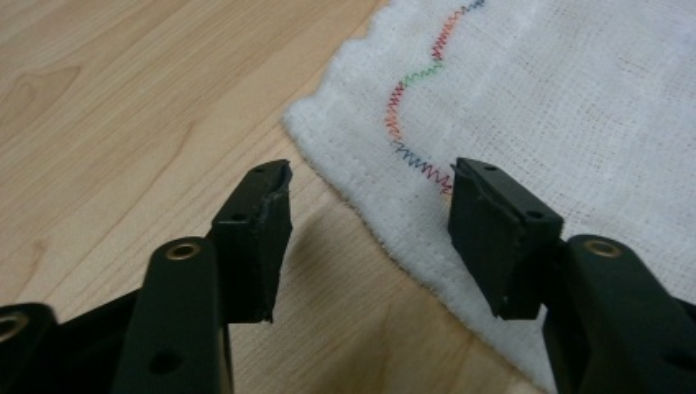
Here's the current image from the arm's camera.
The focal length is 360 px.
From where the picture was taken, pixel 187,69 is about 14.3cm away.
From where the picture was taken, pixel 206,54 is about 14.5cm away.
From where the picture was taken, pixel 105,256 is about 11.7cm away.
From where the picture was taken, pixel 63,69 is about 15.0cm away.
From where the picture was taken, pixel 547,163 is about 11.5cm away.
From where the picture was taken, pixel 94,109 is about 14.0cm away.
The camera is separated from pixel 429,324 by 10.0cm.
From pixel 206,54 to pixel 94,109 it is 4.9cm.
